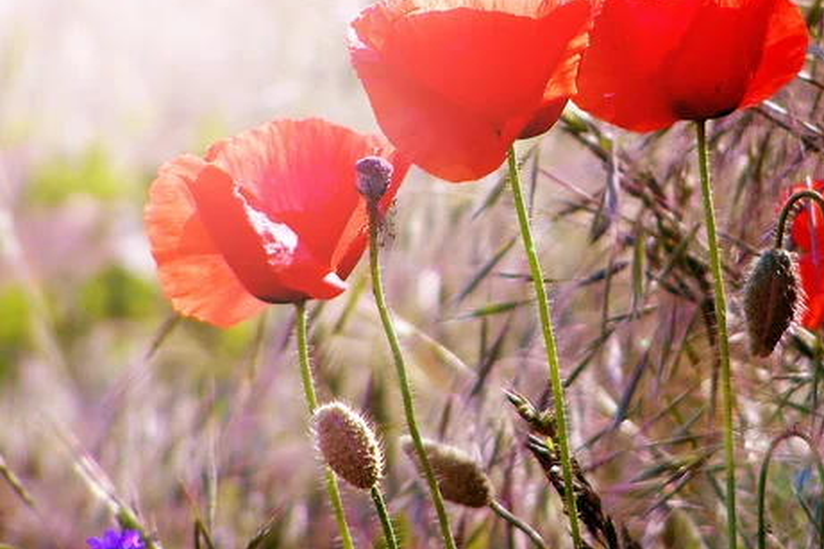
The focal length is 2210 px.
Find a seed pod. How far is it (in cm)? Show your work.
Pixel: (771, 299)
Opposite edges: (762, 354), (780, 249)
Size in pixels = √((780 − 762)² + (354 − 249)²) = 107 px
Real size ≈ 2.2 cm
Depth = focal length × real size ÷ size in pixels = 2210 × 2.2 ÷ 107 = 45.4 cm
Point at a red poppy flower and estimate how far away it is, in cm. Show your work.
Pixel: (263, 219)
Opposite edges: (158, 272), (395, 151)
Size in pixels = √((395 − 158)² + (272 − 151)²) = 266 px
Real size ≈ 5.6 cm
Depth = focal length × real size ÷ size in pixels = 2210 × 5.6 ÷ 266 = 46.5 cm
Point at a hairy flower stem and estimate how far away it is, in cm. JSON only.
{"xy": [723, 383], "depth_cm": 44.7}
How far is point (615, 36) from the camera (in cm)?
45.8
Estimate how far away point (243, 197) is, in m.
0.45
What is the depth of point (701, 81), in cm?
45.0
